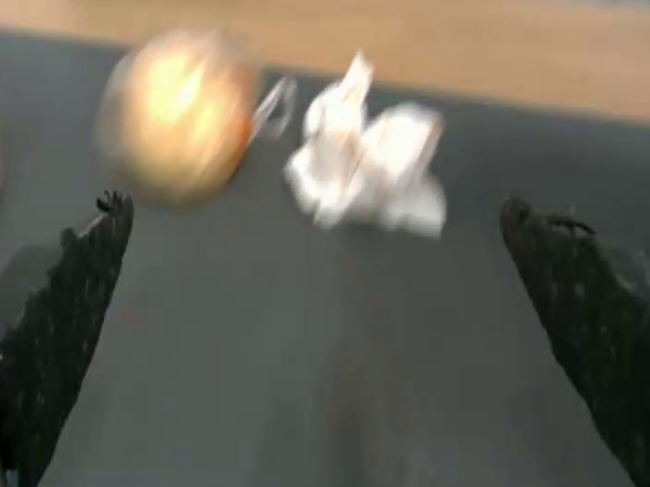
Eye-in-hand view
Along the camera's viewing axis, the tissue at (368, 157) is 24.3 cm out.
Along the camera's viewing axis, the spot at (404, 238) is 27.0 cm out.
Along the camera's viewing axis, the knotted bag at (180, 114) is 24.5 cm out.
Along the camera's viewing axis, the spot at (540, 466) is 19.7 cm out.
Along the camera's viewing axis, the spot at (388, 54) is 43.3 cm out.
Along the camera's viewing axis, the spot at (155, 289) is 22.4 cm out.
